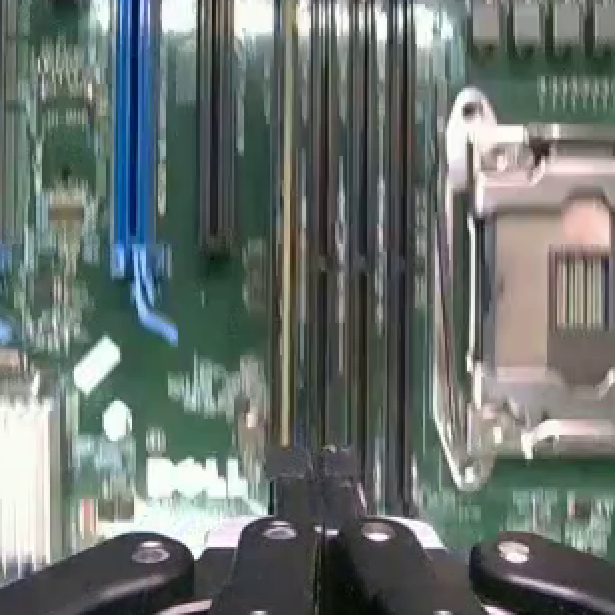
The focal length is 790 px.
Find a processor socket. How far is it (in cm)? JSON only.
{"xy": [578, 266], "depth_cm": 20.7}
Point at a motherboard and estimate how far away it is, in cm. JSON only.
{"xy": [360, 106], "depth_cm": 20.7}
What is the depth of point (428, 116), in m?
0.209
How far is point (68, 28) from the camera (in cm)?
21.1
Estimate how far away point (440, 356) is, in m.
0.207
